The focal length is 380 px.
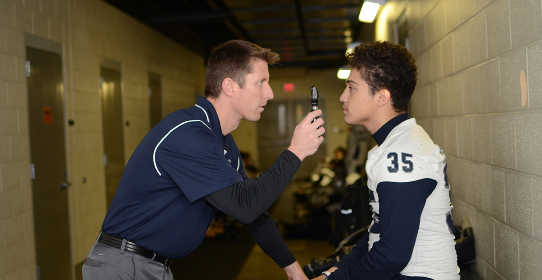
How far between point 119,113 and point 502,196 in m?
4.83

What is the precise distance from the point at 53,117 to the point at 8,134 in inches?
27.2

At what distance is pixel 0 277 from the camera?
9.46 feet

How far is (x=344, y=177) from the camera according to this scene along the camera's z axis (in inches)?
235

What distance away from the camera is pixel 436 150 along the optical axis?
4.47 feet

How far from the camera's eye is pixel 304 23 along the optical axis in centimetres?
636

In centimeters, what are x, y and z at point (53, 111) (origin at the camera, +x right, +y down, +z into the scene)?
(-213, -28, 373)

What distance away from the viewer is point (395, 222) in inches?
48.0

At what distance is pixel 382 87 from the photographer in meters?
1.51

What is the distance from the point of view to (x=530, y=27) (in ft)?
4.04

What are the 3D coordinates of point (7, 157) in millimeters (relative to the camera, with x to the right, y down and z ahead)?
(-2109, 137, 3027)

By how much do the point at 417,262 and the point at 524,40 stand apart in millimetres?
844

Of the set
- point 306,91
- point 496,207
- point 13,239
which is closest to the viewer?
point 496,207

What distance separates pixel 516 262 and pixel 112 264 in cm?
151

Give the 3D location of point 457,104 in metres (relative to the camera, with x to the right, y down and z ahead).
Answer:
(0.99, -0.19, 2.01)

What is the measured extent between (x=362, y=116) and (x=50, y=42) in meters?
3.43

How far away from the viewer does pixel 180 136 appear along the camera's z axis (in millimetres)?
1303

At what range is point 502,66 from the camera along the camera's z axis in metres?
1.46

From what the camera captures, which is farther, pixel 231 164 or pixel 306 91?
pixel 306 91

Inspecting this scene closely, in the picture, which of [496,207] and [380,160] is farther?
[496,207]

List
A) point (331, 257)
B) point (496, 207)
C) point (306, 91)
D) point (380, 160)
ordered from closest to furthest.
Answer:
point (380, 160)
point (496, 207)
point (331, 257)
point (306, 91)

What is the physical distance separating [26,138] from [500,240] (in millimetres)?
3541

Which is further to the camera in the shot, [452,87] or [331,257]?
[331,257]
